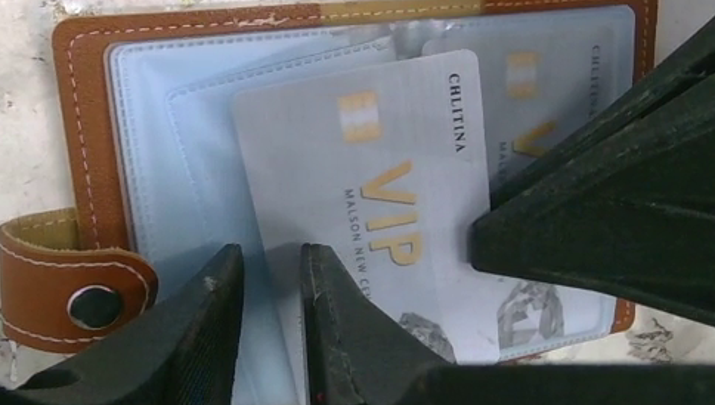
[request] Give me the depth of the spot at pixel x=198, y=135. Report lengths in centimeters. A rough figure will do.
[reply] 14 centimeters
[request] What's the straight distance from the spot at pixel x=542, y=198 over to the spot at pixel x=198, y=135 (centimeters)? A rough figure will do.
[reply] 8 centimeters
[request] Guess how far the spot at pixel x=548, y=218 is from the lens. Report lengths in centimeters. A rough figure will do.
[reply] 14 centimeters
